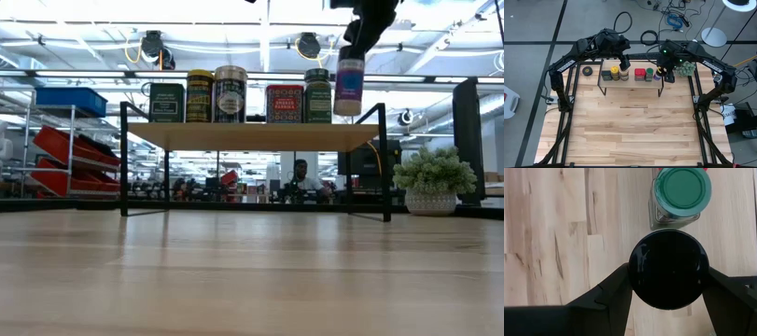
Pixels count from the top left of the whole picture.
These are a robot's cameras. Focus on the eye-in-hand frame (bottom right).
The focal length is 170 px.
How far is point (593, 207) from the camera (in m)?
0.375
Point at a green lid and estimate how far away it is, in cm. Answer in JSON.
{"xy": [683, 187], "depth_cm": 12.9}
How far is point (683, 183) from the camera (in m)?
0.129
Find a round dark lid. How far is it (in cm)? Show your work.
Pixel: (668, 269)
Edges: (628, 269), (708, 269)
Span in pixels = 708 − 628 = 80 px
Real span ≈ 4.3 cm
Distance = focal length × real span / span in pixels = 170 × 4.3 / 80 = 9.1 cm
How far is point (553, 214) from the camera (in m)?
0.369
